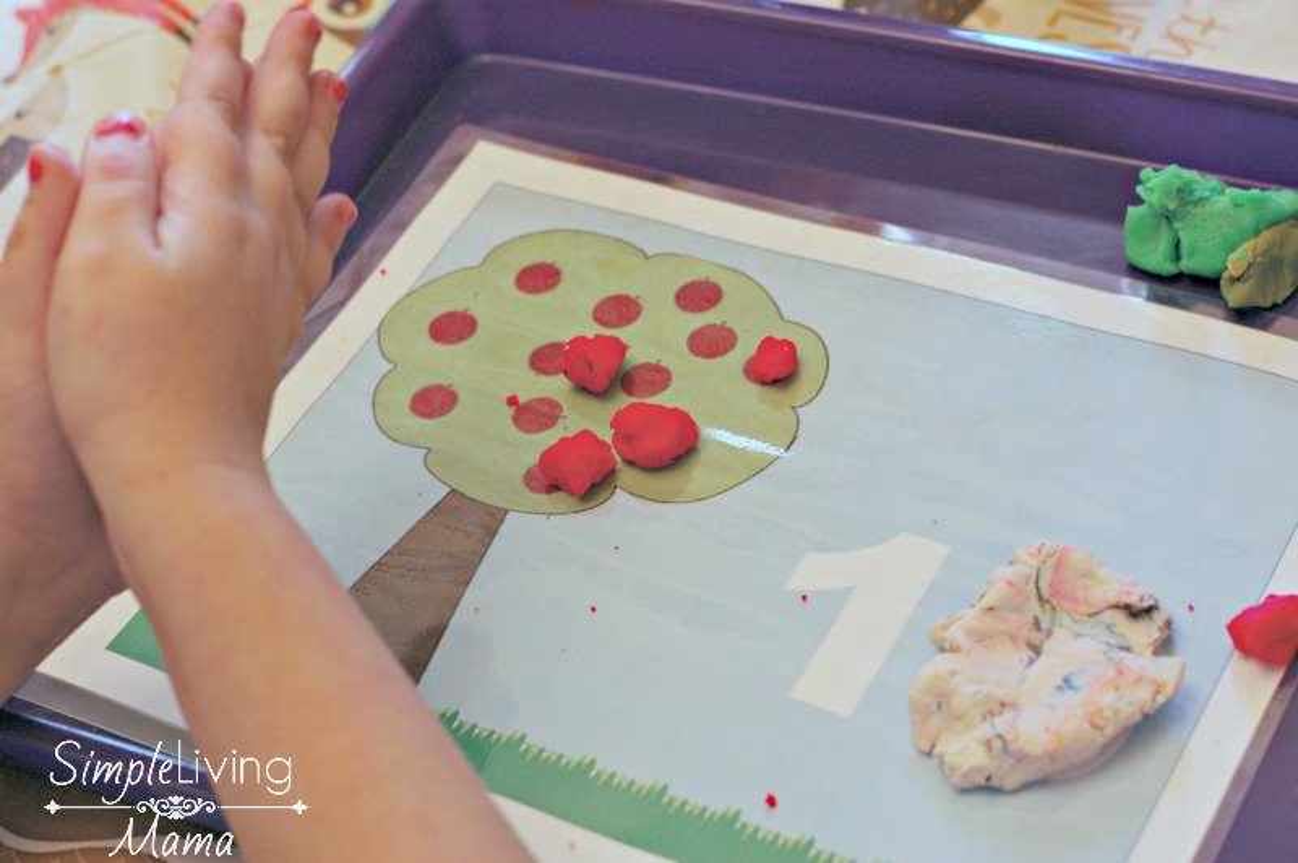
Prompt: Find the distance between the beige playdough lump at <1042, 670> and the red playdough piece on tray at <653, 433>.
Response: 13.1 cm

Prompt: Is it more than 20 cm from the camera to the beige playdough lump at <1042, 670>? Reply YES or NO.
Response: YES

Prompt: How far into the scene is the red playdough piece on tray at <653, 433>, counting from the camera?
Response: 62.2 cm

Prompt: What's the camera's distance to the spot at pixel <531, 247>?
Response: 69.3 cm

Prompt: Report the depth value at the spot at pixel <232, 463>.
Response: 52.3 cm

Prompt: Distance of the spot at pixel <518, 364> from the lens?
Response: 65.9 cm

